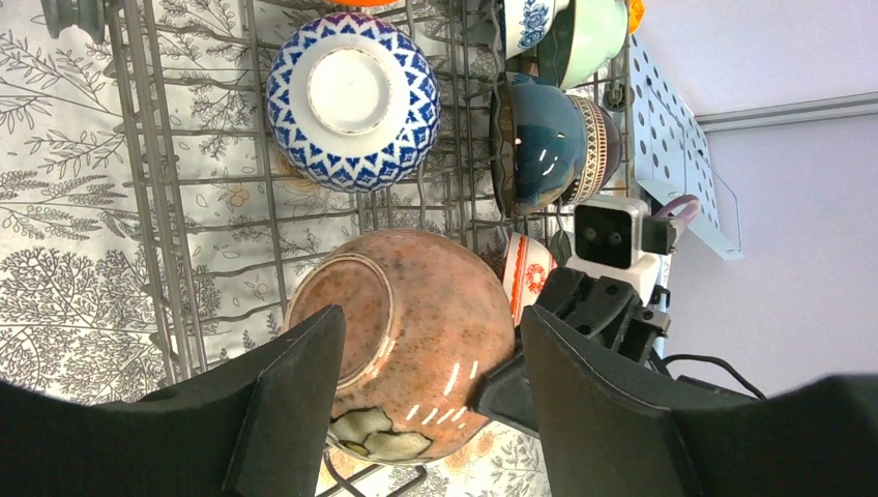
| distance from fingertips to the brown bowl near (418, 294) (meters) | 0.055 |
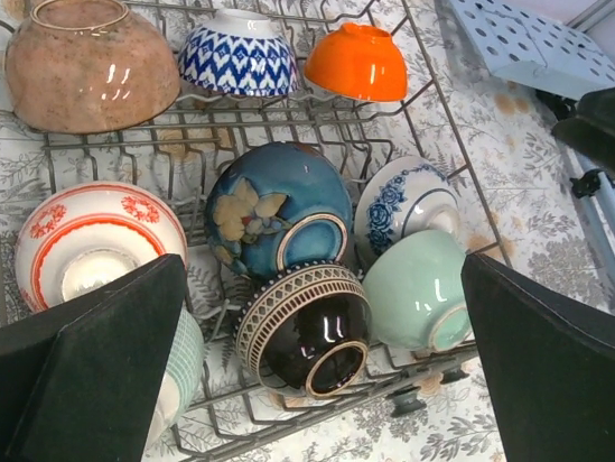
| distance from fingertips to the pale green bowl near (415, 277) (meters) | 0.258 |
